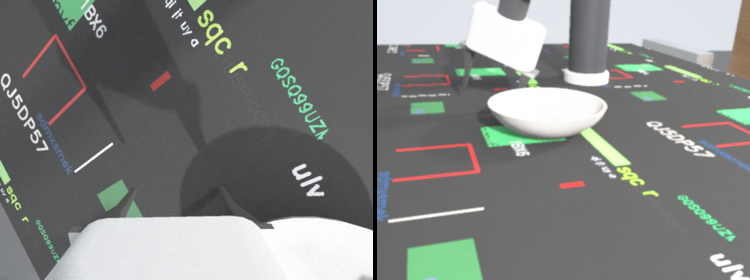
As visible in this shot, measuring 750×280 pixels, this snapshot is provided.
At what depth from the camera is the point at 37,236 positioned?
279mm

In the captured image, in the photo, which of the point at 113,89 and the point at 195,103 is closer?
the point at 195,103

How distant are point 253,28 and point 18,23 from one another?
0.958 ft

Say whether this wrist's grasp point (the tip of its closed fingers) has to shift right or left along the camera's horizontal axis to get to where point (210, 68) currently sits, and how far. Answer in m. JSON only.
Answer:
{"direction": "right", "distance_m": 0.030}

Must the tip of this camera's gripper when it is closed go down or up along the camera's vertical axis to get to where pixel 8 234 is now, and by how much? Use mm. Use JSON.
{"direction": "down", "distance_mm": 760}

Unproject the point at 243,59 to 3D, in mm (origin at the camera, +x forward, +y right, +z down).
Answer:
(152, 49, -69)

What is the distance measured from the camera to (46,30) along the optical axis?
218 mm

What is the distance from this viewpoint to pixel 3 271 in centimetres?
164.3

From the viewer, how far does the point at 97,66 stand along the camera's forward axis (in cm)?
20.1

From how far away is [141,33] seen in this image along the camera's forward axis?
0.587 feet

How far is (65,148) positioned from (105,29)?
15.3cm

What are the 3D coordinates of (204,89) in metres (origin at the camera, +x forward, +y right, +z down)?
(0.166, 0.017, -0.047)

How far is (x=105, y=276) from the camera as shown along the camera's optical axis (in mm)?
65

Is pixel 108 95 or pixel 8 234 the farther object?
pixel 8 234

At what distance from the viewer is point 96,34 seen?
19.6cm

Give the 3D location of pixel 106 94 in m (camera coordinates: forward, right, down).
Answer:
(0.202, -0.090, -0.051)

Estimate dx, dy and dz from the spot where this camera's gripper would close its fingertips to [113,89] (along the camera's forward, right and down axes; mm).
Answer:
(27, -72, -103)

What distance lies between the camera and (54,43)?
0.218 meters

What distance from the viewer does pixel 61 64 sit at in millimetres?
218

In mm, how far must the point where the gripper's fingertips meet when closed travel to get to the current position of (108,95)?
130

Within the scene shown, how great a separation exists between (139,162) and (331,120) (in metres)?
0.180

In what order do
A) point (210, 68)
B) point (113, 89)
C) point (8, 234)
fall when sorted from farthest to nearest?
1. point (8, 234)
2. point (113, 89)
3. point (210, 68)

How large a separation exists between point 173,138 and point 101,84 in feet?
0.342

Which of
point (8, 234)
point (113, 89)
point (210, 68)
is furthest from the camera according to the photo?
point (8, 234)

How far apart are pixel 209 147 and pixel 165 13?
133 millimetres

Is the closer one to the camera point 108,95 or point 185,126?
point 185,126

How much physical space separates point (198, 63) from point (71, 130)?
0.179 m
